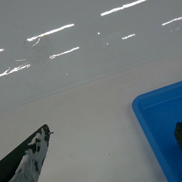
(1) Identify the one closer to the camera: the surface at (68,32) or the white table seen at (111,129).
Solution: The white table seen at (111,129)
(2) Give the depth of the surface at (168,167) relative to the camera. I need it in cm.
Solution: Around 24.4 centimeters
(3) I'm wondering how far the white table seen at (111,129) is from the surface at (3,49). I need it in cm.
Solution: Around 41.4 centimeters
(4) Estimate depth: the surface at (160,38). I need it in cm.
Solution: Around 50.1 centimeters
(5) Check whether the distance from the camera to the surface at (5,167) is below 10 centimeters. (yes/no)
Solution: Yes
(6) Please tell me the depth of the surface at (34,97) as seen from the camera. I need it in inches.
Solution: Around 21.8 inches
